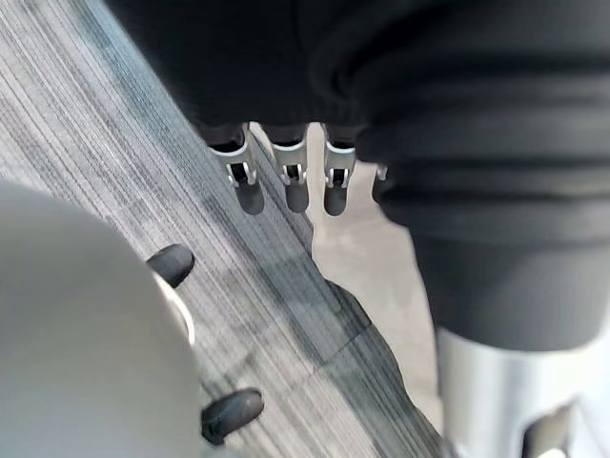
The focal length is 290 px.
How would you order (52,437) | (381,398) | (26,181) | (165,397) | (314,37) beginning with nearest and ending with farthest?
(314,37) < (52,437) < (165,397) < (26,181) < (381,398)

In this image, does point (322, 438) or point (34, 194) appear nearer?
point (34, 194)

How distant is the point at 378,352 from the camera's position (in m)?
0.63

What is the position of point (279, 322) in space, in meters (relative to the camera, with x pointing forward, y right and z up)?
(0.563, -0.065, -0.165)

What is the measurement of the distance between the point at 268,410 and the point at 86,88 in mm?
664

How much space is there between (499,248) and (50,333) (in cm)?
12.4

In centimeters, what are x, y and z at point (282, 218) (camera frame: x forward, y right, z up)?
(57.7, -6.1, 4.0)

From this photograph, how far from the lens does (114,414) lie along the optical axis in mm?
92

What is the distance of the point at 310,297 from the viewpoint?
585 mm

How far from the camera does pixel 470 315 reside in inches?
2.42

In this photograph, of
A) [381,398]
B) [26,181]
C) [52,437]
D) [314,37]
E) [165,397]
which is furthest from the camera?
[381,398]

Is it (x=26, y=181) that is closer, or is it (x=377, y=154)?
(x=377, y=154)

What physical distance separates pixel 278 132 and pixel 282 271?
0.46m

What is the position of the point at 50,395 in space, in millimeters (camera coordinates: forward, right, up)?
(83, -76, -46)

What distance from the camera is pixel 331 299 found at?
0.60 m

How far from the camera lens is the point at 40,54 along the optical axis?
1.580 feet

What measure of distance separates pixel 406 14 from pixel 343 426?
2.275ft

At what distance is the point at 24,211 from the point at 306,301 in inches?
19.82

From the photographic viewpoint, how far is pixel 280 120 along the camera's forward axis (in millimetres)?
83

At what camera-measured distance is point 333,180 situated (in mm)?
166

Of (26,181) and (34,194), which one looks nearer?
(34,194)

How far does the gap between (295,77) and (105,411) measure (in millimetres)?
112

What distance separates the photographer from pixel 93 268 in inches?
4.32
